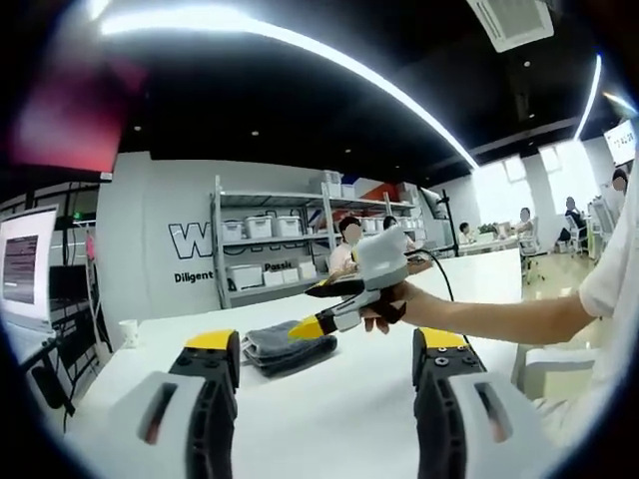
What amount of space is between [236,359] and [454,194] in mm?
6569

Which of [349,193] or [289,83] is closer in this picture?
[289,83]

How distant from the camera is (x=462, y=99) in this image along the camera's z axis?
7.571ft

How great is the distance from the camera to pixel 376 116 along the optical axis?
9.206ft

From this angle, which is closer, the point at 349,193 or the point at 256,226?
the point at 256,226

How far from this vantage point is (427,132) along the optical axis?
10.790 ft

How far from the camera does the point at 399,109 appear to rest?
8.756 ft

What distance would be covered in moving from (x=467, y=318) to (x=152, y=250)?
2.982 m

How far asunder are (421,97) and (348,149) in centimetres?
164.3

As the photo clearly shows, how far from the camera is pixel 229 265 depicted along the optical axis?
2.671 metres

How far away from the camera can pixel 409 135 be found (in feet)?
11.085

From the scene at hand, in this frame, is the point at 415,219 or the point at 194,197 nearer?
the point at 194,197

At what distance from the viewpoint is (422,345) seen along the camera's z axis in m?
0.081

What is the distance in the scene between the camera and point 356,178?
4583 millimetres

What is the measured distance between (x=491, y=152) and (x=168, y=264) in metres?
7.121

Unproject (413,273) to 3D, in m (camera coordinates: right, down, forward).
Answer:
(0.636, 0.241, 1.371)

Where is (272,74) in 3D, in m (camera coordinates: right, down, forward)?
(-0.566, -1.825, 1.745)
